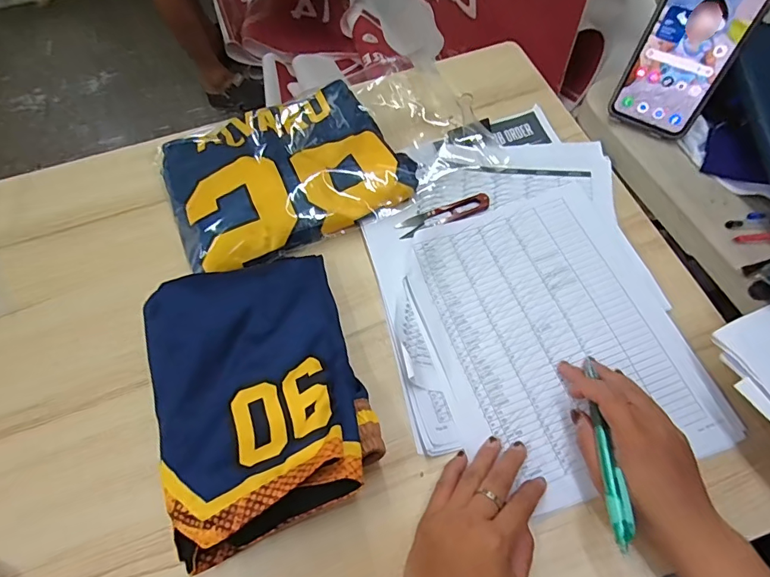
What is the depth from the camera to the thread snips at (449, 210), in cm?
48.3
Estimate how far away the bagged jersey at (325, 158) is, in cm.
50.3
